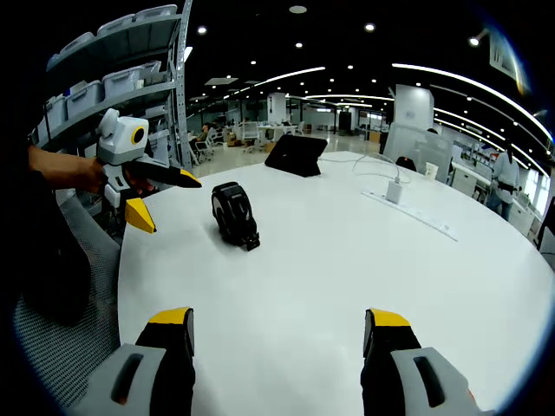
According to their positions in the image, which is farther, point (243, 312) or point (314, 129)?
point (314, 129)

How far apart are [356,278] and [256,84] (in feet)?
20.375

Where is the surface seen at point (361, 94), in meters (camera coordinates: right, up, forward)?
(2.516, 3.946, 4.289)

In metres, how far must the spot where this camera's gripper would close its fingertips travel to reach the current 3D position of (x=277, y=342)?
0.065

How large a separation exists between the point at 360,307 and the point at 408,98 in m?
5.733

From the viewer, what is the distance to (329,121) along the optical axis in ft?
16.103

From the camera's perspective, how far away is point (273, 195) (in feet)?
1.455

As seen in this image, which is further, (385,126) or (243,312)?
(385,126)

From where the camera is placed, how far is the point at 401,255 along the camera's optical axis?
0.252m

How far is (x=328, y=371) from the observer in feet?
0.403

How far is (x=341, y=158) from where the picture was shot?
83.1cm

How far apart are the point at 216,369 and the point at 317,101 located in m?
6.106

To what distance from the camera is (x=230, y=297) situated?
20.0 cm

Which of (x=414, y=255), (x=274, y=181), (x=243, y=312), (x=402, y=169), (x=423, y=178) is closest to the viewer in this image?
(x=243, y=312)

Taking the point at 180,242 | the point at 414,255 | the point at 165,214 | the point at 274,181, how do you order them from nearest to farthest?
the point at 414,255 < the point at 180,242 < the point at 165,214 < the point at 274,181

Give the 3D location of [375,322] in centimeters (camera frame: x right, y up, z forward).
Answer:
(7.2, -7.6, 10.9)

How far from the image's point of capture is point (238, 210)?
26.5 centimetres

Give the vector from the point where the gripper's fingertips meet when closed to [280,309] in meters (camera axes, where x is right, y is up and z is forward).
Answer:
(-0.004, -0.037, 0.062)

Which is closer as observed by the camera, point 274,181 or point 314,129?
point 274,181

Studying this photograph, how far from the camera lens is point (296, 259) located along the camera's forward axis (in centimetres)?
25.6

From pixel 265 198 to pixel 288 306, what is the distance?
28.8cm

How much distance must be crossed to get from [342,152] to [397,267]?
0.873m

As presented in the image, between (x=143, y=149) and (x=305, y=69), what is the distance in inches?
208.86

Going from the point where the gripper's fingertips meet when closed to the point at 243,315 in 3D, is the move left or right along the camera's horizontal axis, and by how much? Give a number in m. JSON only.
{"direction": "left", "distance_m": 0.044}

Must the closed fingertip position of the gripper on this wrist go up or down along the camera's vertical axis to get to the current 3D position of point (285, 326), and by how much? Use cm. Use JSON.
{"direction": "down", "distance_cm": 4.8}

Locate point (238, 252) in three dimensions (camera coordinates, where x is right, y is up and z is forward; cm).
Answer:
(-6.3, -4.8, 27.1)

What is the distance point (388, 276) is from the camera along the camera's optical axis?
0.710ft
